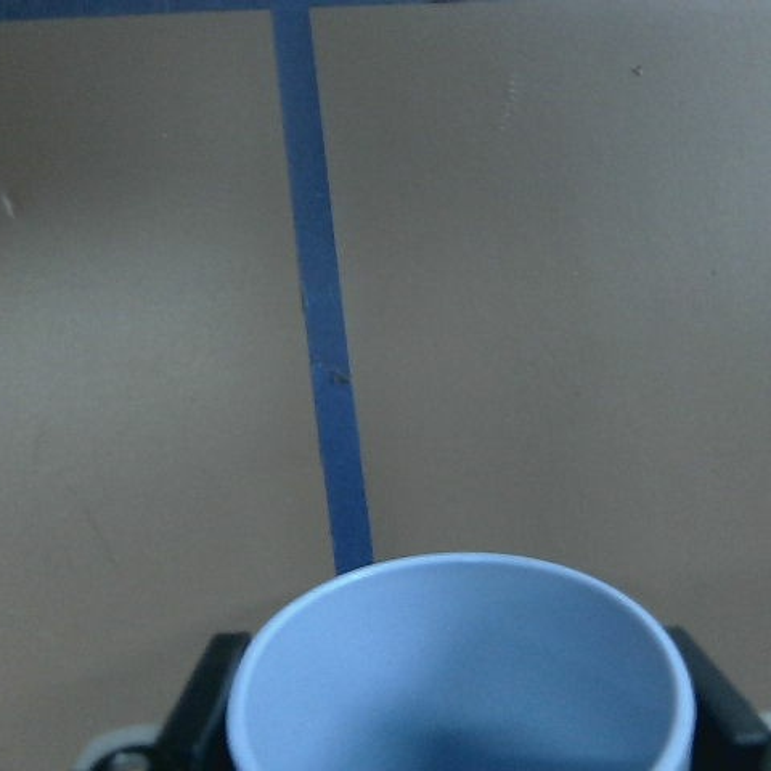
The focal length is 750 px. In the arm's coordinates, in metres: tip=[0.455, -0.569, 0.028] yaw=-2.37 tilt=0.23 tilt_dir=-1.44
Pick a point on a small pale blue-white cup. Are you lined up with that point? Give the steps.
Small pale blue-white cup: at (434, 662)
Where the gripper would land: (444, 656)
Gap right in the image: about -0.005 m
Gap up in the image: about 0.003 m
Image right, in the arm's axes = (cos(yaw), sin(yaw)) = (cos(-2.37), sin(-2.37)) = (-0.717, -0.697)
Image up, in the arm's axes = (-sin(yaw), cos(yaw)) = (0.697, -0.717)
Move = gap right * image right + gap up * image up = -0.005 * (-0.717, -0.697) + 0.003 * (0.697, -0.717) = (0.006, 0.001) m
Goal = tip + move = (0.455, -0.569) + (0.006, 0.001) = (0.461, -0.568) m
Distance to move = sqrt(0.006^2 + 0.001^2) = 0.006 m
Lined up (within 0.02 m)? 0.006 < 0.02, so yes
